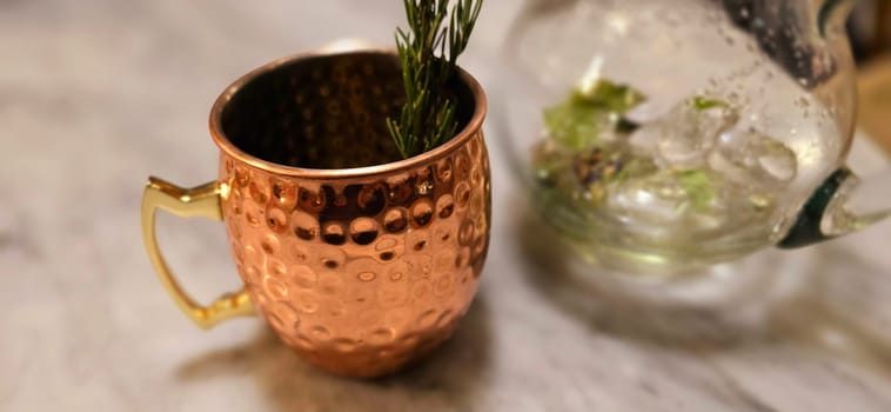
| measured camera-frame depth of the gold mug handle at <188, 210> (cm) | 37.0 |
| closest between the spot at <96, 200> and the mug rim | mug rim |
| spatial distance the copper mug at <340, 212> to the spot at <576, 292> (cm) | 12.8 |
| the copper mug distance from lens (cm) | 33.9 |
